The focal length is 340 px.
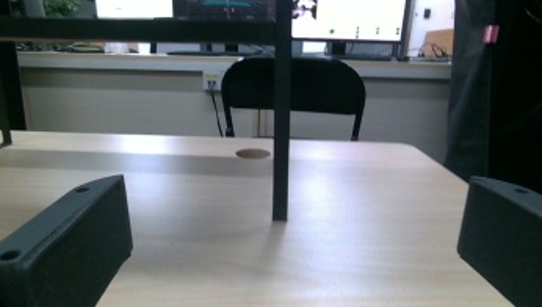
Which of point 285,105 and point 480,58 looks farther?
point 480,58

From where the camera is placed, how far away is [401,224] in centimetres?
28.0

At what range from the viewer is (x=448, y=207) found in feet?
1.04

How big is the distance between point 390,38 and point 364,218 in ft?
5.42

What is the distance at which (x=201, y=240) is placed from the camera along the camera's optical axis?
0.804ft

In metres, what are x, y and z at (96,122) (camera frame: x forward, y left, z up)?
(1.588, 0.824, 0.143)

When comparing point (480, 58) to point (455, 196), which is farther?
point (480, 58)

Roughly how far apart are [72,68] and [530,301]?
5.810 feet

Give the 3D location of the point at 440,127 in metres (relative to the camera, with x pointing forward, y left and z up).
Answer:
(1.554, -0.763, 0.115)

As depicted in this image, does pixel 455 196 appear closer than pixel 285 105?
No

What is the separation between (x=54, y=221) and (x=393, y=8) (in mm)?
1887

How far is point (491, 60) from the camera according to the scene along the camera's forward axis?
118.3 centimetres

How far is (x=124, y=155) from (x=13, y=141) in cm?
20.7

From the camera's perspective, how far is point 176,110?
1.58m

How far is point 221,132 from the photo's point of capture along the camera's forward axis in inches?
63.37

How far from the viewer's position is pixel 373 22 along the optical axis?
67.64 inches

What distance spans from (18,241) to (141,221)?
22.2cm

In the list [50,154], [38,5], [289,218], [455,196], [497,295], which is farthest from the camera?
[38,5]

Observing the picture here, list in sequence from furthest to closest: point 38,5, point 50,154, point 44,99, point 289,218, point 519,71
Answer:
point 38,5, point 44,99, point 519,71, point 50,154, point 289,218

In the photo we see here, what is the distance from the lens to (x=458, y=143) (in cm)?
128.8

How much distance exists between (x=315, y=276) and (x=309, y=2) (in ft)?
5.72

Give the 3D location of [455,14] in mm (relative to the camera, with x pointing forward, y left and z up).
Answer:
(1299, -685, 516)

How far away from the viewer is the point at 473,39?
122.8cm
